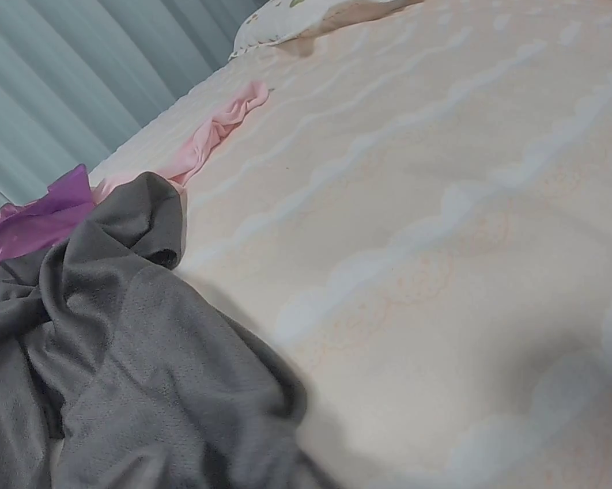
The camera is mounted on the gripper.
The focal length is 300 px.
Please report the distance between the lens and the point at (434, 278). (Unit: meters) Tell me briefly.

Looks like 0.110 m.

Check: the point at (156, 165) nearer than 0.2 m to camera?

No.

the point at (155, 239) vs the point at (123, 48), which is further away
Tell me briefly.

The point at (123, 48), I'd say.

From the camera's point of view, is the point at (245, 227) more than 0.1 m away?

Yes.

At what distance from the camera does the point at (469, 290) appear, in meters? Tell me briefly.

It's 0.102 m away.

Is the point at (68, 412) at less than 0.2 m from the camera?

Yes.

